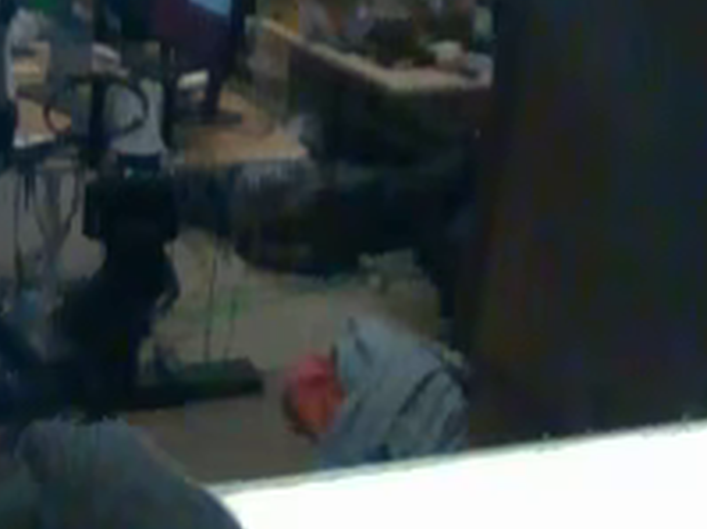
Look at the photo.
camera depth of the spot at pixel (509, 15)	594 mm.
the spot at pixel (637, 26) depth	621 mm.
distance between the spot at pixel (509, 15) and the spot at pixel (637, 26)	72 mm.
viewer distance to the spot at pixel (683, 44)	636 mm.
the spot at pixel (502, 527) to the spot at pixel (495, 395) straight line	69 mm.
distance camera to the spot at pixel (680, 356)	710 mm.
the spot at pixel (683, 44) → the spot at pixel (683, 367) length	191 mm.
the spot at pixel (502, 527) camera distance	651 mm.
